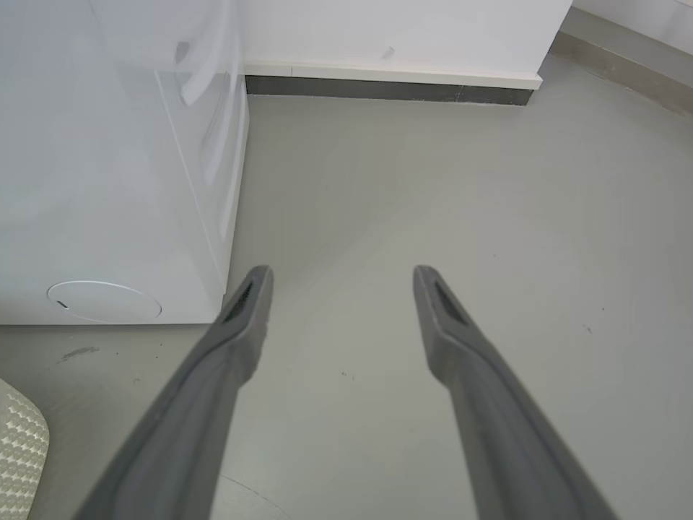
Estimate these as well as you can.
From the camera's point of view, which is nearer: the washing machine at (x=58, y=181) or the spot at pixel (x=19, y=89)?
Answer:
The closer one is the spot at pixel (x=19, y=89).
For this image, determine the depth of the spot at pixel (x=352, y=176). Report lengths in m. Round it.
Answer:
It's about 0.69 m away.
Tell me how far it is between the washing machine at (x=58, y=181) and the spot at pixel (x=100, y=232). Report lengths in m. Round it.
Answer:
Roughly 0.06 m.
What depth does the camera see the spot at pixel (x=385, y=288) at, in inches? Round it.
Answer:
Roughly 22 in from the viewpoint.
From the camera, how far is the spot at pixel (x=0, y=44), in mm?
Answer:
Depth: 169 mm.
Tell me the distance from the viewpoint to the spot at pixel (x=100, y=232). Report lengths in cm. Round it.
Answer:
It's about 30 cm away.
